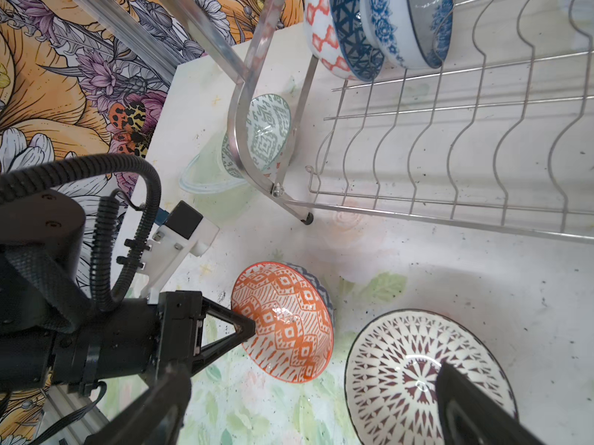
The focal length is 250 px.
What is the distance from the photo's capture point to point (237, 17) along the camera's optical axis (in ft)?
1.716

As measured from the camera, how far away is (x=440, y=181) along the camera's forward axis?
0.843ft

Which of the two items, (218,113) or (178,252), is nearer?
(178,252)

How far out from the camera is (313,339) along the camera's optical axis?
24.8 cm

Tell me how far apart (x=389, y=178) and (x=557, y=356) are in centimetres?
20.5

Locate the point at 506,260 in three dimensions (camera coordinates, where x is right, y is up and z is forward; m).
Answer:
(0.187, -0.032, 0.210)

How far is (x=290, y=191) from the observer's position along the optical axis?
1.184 ft

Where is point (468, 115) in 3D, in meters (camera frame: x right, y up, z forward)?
(0.184, 0.106, 0.261)

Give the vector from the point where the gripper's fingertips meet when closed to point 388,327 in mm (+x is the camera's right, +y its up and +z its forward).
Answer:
(75, -30, 116)

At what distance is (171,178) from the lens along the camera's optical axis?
0.535 metres

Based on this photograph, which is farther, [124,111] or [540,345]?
[124,111]

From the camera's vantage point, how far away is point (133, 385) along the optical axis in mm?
419

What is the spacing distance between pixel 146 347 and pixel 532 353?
0.301 meters

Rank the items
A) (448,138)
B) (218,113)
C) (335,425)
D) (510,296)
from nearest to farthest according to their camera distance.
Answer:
(510,296) < (335,425) < (448,138) < (218,113)

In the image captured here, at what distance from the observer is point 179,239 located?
0.233m

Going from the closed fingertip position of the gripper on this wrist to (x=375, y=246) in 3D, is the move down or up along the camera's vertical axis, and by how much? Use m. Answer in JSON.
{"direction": "up", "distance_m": 0.030}

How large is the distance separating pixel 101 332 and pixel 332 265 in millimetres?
214

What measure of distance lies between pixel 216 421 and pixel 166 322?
0.709 ft

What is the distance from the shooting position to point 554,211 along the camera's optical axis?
0.661 ft

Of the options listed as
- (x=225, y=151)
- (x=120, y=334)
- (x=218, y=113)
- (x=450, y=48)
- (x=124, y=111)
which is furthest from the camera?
(x=124, y=111)

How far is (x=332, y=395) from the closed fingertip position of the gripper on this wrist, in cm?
20.2

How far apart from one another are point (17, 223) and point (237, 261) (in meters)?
0.254

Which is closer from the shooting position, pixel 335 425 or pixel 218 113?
pixel 335 425

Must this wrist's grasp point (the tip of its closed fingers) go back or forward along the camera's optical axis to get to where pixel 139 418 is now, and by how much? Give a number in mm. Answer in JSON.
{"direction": "back", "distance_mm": 24}

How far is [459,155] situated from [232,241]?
31.7 cm

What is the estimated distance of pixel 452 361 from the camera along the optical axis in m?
0.193

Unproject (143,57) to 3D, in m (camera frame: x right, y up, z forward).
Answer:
(-0.372, 0.377, 0.654)
